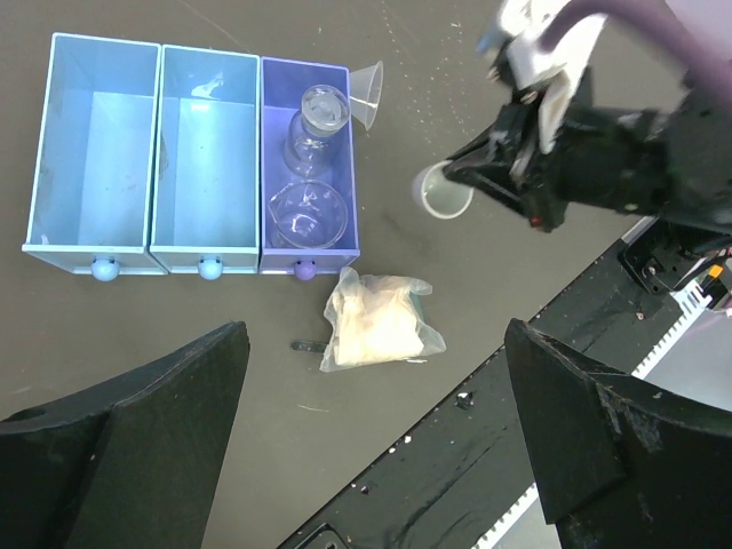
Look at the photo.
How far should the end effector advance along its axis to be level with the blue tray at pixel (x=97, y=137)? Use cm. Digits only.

25.2

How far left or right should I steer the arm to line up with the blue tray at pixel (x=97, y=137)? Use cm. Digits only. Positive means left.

23.9

